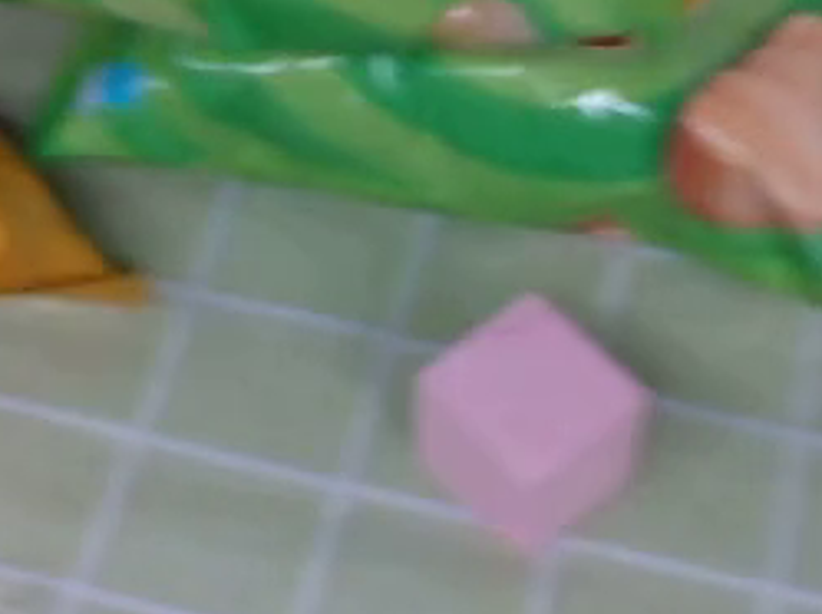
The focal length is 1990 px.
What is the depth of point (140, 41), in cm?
45.8
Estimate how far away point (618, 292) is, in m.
0.47
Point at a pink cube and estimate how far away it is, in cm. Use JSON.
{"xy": [526, 417], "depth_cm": 40.9}
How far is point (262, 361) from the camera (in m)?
0.46
